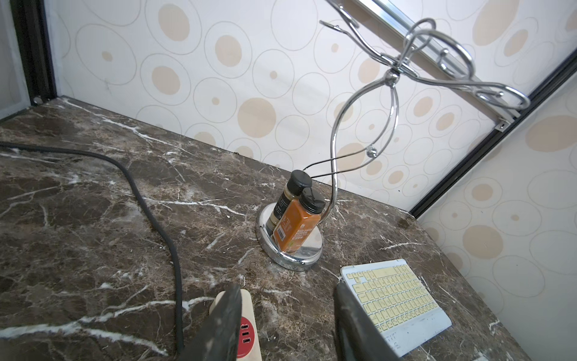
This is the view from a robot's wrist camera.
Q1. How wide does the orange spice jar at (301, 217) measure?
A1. roughly 2.0 inches

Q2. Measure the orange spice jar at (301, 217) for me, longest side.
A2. Around 4.4 inches, longest side.

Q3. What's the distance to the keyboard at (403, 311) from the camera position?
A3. About 15.7 inches.

